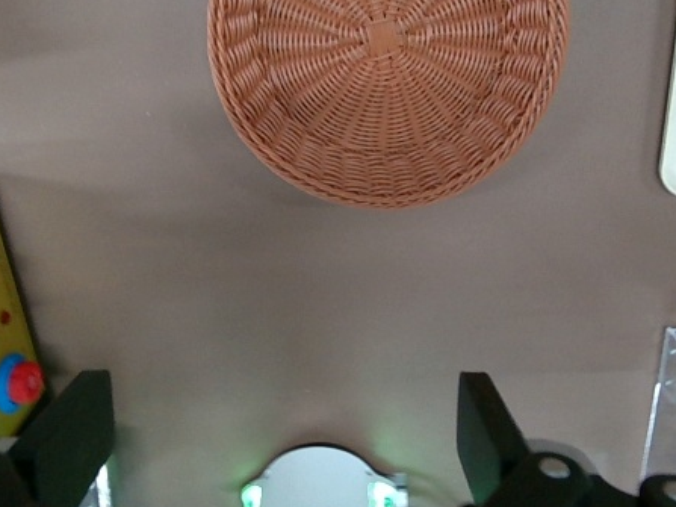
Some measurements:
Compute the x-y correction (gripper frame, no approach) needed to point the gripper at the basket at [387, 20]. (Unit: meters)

right 0.062 meters; up 0.142 meters

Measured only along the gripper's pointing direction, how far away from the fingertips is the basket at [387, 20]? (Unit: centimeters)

37.8 centimeters

